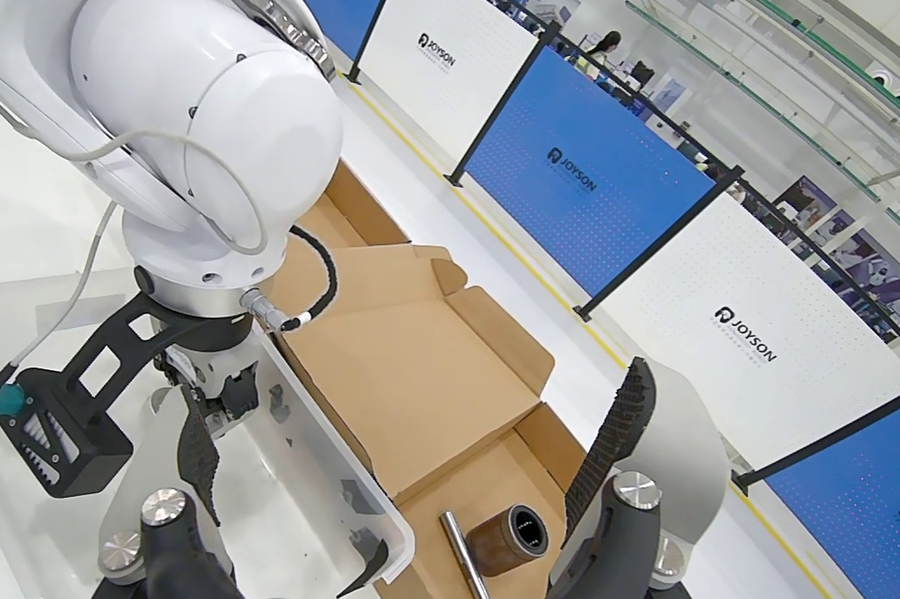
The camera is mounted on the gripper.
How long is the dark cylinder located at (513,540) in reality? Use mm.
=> approx. 77 mm
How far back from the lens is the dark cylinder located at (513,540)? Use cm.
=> approx. 38.2 cm
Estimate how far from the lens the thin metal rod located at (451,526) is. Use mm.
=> approx. 429 mm
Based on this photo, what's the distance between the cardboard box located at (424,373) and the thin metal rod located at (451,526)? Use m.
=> approx. 0.165 m
